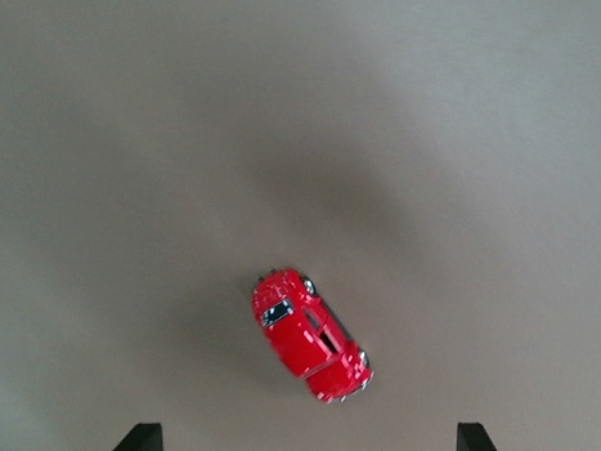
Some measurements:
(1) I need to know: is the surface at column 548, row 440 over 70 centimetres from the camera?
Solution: No.
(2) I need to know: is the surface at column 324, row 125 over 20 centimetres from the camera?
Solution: Yes.
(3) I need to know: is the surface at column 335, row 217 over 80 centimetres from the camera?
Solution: No.
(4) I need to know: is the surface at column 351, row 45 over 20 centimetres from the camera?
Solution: Yes.
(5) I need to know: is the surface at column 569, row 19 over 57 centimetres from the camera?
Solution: No.
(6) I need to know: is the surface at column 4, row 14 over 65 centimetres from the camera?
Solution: No.
